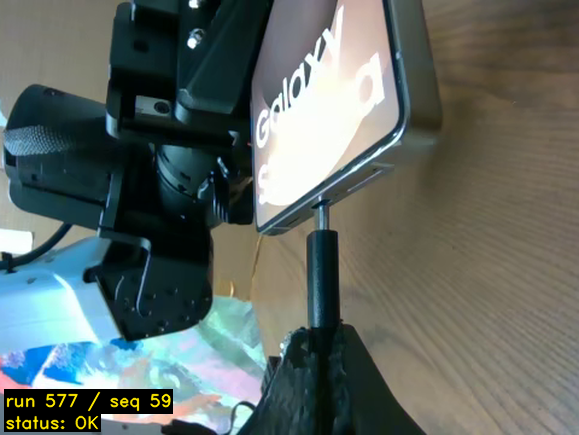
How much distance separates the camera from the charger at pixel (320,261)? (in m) 0.094
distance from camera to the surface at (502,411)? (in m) 0.203
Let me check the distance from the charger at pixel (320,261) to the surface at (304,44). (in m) 0.056
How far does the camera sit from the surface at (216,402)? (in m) 1.035
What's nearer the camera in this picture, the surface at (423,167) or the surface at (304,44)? surface at (304,44)
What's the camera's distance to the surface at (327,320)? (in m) 0.089
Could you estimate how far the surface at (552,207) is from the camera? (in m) 0.195
